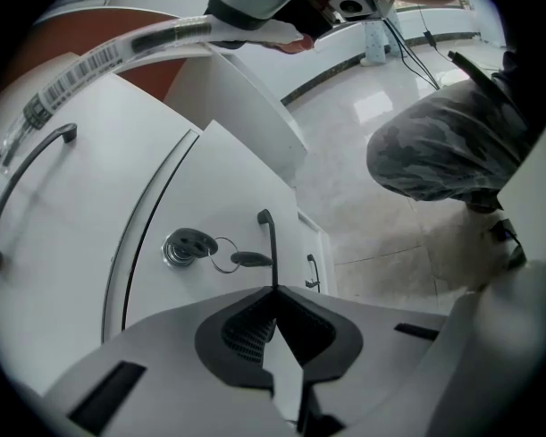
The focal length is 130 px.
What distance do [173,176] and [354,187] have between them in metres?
0.552

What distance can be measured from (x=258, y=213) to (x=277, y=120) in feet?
1.992

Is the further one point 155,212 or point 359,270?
point 359,270

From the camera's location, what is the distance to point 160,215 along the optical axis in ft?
0.308

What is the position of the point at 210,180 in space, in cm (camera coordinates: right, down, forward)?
(-7.1, -4.3, 14.3)

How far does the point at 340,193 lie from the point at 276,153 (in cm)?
43.8

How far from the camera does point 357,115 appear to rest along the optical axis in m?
0.592

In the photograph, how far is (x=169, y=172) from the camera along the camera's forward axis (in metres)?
0.107

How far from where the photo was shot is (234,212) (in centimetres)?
15.6

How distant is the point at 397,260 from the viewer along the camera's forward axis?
0.976 ft

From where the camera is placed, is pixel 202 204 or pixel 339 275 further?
pixel 339 275

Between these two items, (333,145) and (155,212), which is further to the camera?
(333,145)

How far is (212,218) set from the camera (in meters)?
0.131

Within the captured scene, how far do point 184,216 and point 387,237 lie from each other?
489mm

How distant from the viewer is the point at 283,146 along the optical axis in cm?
69.2

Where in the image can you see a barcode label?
(73, 71)

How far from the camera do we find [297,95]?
1204 mm

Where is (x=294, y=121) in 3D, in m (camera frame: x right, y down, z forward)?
(0.149, -0.679, 0.829)
